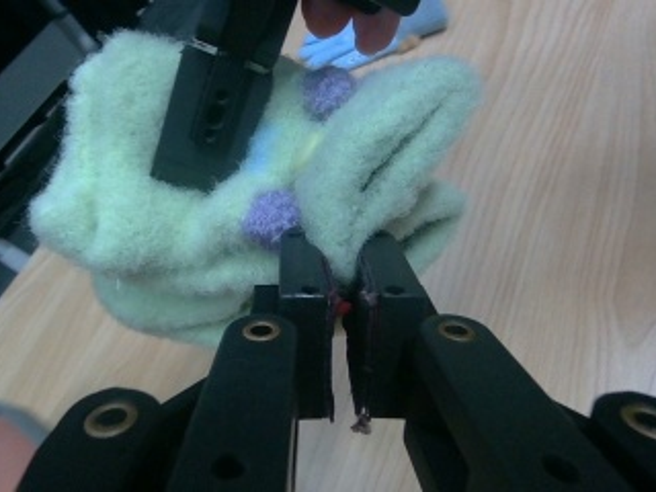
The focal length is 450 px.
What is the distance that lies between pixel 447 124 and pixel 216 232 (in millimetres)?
63

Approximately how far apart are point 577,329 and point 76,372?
33.0cm

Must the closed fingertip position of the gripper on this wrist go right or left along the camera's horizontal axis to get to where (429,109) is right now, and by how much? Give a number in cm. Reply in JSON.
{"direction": "right", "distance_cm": 2.0}

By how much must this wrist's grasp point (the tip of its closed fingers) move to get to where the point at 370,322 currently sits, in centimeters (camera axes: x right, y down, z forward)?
(0.7, 0.6, -3.4)

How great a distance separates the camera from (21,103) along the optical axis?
1.378 metres

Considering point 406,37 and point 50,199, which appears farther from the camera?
point 406,37

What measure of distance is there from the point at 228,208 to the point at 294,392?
0.067 meters

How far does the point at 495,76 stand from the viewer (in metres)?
0.340

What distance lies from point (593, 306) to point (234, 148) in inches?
8.05

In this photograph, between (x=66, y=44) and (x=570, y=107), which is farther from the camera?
(x=66, y=44)

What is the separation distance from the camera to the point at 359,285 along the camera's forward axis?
0.090 metres

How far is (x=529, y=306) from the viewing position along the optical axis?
245 mm

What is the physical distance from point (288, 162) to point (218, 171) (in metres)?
0.019

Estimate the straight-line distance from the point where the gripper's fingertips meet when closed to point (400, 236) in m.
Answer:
0.021

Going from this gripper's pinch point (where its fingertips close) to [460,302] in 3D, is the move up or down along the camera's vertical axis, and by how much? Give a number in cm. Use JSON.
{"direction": "down", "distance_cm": 2.4}

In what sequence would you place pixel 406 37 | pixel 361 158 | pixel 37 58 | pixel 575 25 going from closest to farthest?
pixel 361 158 → pixel 575 25 → pixel 406 37 → pixel 37 58

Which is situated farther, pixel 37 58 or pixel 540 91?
pixel 37 58

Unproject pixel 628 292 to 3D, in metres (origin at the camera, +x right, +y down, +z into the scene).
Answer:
(0.149, 0.023, 0.234)

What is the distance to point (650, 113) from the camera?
28.3 centimetres

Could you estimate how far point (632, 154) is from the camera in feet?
0.896

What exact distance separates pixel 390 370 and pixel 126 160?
0.087 m

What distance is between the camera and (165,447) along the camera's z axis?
6.0 cm

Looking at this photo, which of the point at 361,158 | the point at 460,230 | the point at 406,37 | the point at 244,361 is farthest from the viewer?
the point at 406,37

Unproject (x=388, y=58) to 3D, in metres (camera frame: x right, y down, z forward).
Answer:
(0.052, -0.164, 0.393)

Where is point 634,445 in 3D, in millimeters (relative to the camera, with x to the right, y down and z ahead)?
(36, 24, 55)

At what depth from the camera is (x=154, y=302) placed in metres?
0.129

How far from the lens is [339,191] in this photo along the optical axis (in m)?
0.092
